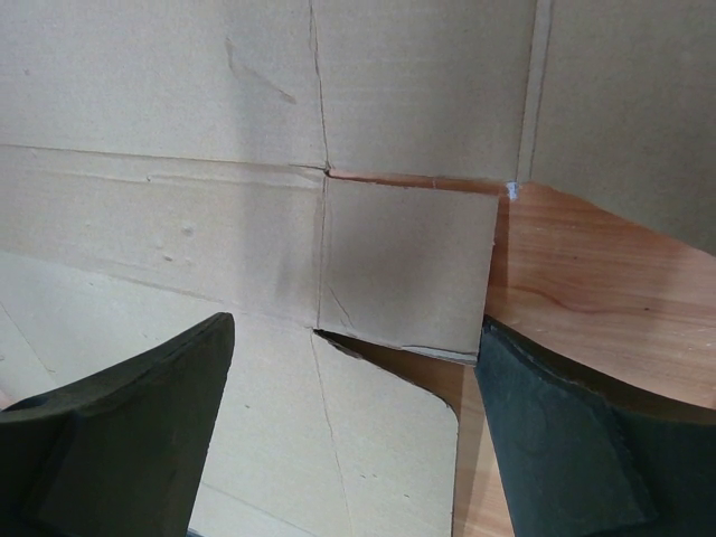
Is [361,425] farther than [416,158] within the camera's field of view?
Yes

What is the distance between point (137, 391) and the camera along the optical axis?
0.085m

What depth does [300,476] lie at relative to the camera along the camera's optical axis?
0.236 metres

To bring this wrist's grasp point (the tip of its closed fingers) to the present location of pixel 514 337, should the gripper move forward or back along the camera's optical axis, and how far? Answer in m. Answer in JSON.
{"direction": "back", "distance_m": 0.031}

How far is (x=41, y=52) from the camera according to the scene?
0.182 metres

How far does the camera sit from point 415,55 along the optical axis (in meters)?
0.118

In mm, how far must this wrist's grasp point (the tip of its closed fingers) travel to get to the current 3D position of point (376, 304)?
18

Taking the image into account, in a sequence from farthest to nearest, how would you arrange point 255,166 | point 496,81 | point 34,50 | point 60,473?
1. point 34,50
2. point 255,166
3. point 496,81
4. point 60,473

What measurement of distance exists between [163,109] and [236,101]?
0.117 feet

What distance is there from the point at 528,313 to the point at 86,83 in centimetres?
19.4

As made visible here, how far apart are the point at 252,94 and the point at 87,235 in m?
0.134

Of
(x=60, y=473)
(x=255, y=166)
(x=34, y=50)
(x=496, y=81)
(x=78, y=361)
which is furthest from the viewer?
(x=78, y=361)

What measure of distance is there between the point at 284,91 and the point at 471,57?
0.059 m

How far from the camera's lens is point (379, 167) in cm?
13.7

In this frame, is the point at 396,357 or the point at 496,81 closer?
the point at 496,81

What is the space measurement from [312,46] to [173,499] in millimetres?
127

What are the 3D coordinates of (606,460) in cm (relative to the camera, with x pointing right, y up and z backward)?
(4.0, -3.1, -6.9)

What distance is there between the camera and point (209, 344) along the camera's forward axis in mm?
126

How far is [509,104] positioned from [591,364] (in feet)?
0.283

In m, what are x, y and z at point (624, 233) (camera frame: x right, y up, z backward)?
(0.073, 0.009, -0.117)

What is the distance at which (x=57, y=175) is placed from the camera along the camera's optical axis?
212 mm

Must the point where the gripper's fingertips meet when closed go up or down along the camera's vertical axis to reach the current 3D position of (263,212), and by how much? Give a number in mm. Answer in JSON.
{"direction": "up", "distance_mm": 40}

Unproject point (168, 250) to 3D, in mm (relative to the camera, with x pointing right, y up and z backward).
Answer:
(-84, 7, -195)

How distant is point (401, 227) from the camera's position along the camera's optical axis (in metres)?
0.141

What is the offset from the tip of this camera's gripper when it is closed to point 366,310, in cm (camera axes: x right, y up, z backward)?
(1.1, 0.3, -1.3)

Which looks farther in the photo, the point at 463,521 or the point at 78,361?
the point at 78,361

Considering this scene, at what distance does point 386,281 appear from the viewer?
152 millimetres
